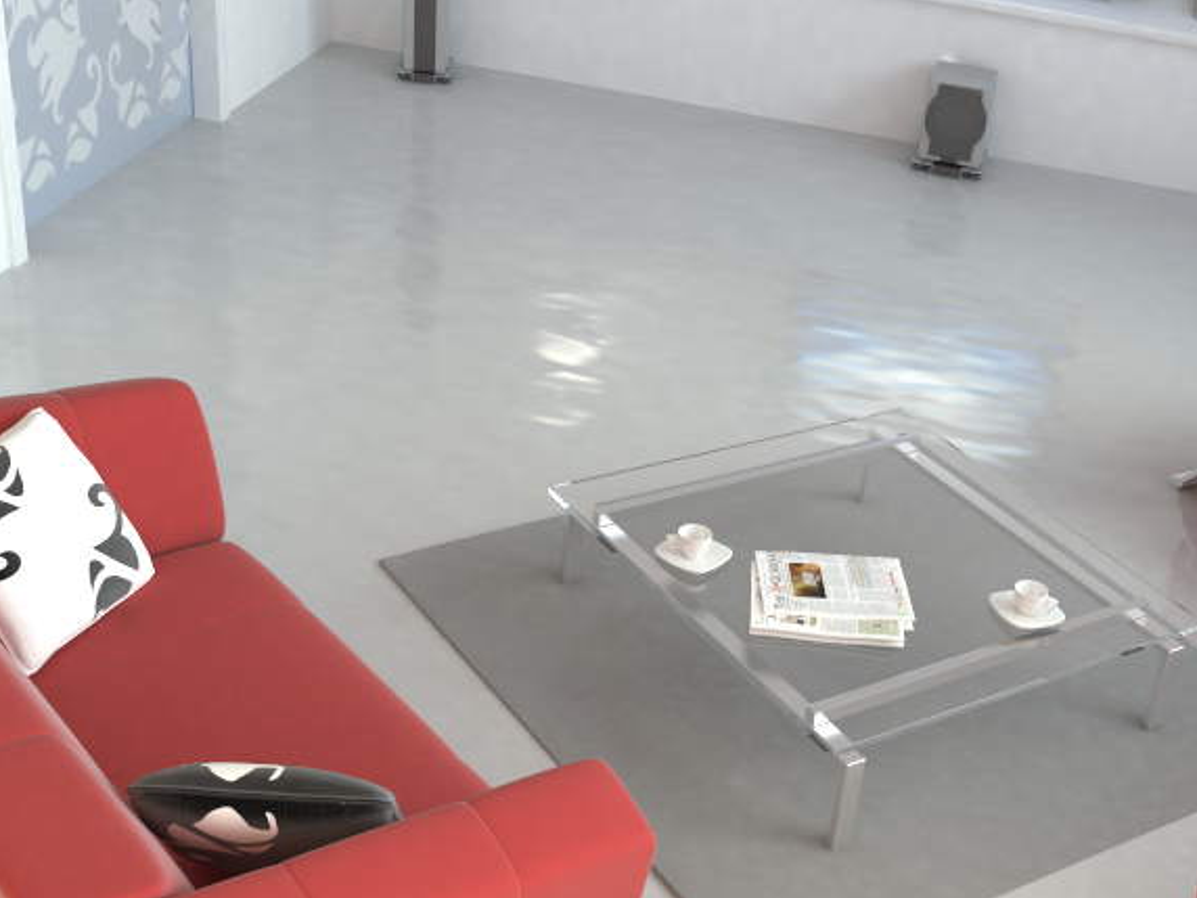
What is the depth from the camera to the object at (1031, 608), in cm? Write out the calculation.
Opposite edges: (1004, 621), (1054, 597)
Real size across the line of sight ≈ 12.7 cm
Size in the image = √((1054 - 1004)² + (621 - 597)²) = 55 px
Focal length ≈ 1860 px
Depth = focal length · real size / size in the image = 1860 · 12.7 / 55 = 429.5 cm
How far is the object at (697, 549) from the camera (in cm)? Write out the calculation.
Opposite edges: (667, 535), (709, 574)
Real size across the line of sight ≈ 13.2 cm
Size in the image = √((709 - 667)² + (574 - 535)²) = 57 px
Depth = focal length · real size / size in the image = 1860 · 13.2 / 57 = 430.7 cm
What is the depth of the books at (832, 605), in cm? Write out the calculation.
Opposite edges: (751, 595), (912, 605)
Real size across the line of sight ≈ 36.5 cm
Size in the image = √((912 - 751)² + (605 - 595)²) = 161 px
Depth = focal length · real size / size in the image = 1860 · 36.5 / 161 = 421.7 cm
